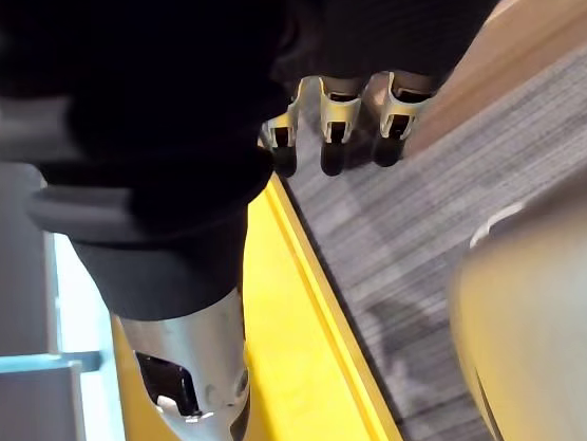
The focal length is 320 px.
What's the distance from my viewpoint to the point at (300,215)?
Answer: about 30.1 inches
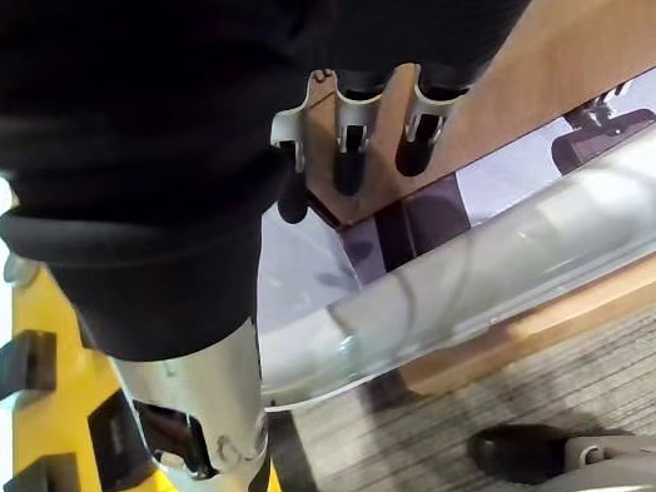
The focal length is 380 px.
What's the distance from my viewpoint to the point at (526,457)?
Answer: about 19.9 inches
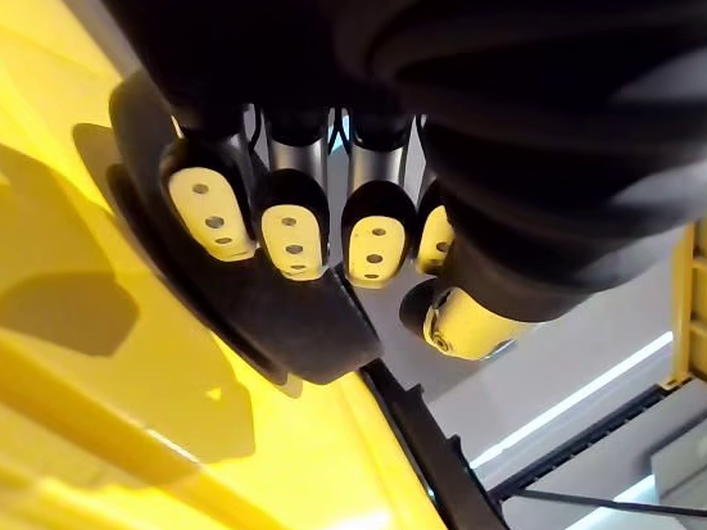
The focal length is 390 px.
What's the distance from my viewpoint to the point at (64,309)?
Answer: about 3.6 inches
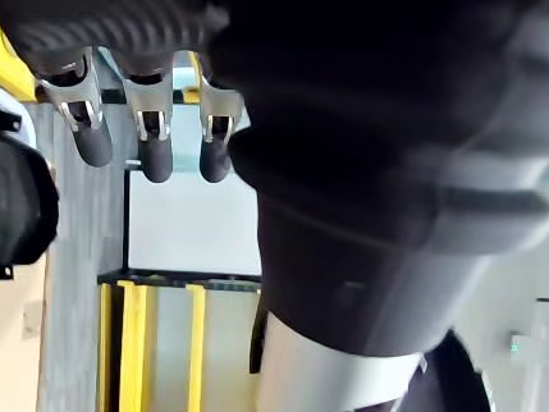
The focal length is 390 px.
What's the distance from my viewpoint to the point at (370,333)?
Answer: about 3.5 inches
